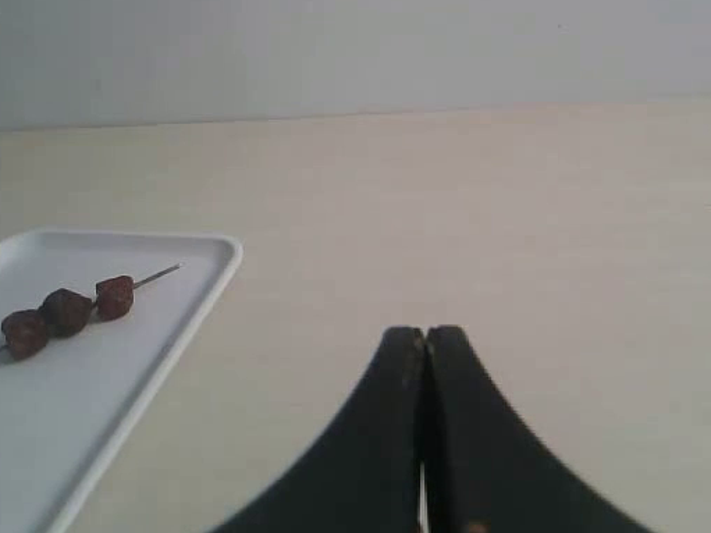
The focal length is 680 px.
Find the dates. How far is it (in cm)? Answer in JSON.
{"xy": [64, 312], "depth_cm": 40.9}
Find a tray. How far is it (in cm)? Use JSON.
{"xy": [189, 312], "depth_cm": 43.7}
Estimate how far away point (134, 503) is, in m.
0.322
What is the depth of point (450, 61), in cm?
64.0
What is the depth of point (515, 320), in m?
0.407
